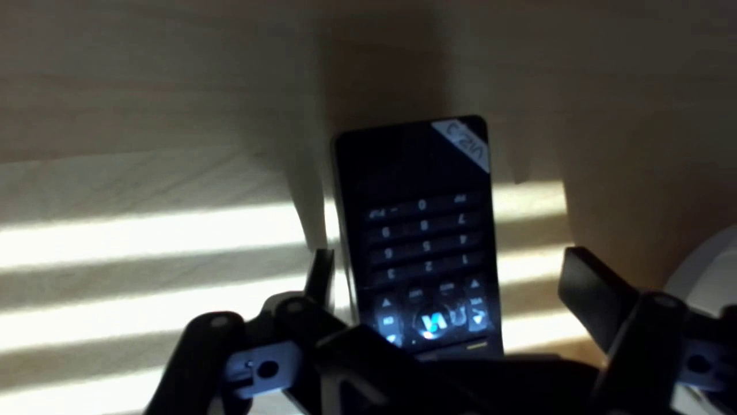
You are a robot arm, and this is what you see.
(1) distance from camera to the glossy plastic remote control located at (420, 236)? Measure in mm. Format: JSON
Solution: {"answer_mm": 152}
(2) which is nearer, the point at (44, 170) or the point at (262, 397)
Format: JSON
Solution: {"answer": "point at (44, 170)"}
(3) From the camera, how far is the point at (296, 245)? Measure in mm. Format: JSON
Solution: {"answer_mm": 167}
(4) Find the distance between the point at (487, 23) and the camera. Measure in mm. Format: JSON
Solution: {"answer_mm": 165}
(5) Report the depth value at the point at (311, 92). Measure in mm. Format: JSON
Solution: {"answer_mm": 157}
